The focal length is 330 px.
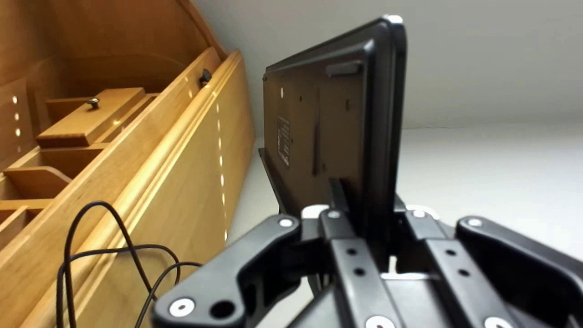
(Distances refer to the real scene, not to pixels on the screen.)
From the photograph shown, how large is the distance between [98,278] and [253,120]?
0.670m

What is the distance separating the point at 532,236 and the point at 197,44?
76.0 cm

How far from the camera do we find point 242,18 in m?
0.785

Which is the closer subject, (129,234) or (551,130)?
(129,234)

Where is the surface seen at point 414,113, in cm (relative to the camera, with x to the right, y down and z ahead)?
(32.7, -14.0, 90.5)

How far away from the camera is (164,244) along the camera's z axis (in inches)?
14.30

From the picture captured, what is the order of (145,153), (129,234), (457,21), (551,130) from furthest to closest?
1. (551,130)
2. (457,21)
3. (145,153)
4. (129,234)

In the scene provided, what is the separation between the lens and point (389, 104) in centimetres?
11.4

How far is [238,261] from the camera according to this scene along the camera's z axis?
9.8 cm

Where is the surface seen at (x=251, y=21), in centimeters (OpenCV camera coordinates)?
(-10.1, -33.9, 78.9)

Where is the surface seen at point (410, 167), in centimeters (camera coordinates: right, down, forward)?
(27.4, 0.6, 78.8)

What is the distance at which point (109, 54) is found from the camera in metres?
0.762

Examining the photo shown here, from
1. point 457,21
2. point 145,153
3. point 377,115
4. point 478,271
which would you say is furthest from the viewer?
point 457,21

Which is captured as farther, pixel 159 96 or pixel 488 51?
pixel 488 51

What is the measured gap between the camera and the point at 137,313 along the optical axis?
0.306 metres

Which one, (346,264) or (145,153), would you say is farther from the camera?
(145,153)

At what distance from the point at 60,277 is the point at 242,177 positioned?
21.03 inches

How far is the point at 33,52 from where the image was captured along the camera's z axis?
70.4cm

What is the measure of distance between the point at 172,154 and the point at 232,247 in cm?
33.0

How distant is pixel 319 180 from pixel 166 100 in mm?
400

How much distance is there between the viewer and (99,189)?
0.336 meters

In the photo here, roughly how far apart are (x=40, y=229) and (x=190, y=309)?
0.854 feet

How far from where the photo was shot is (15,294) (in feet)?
0.783
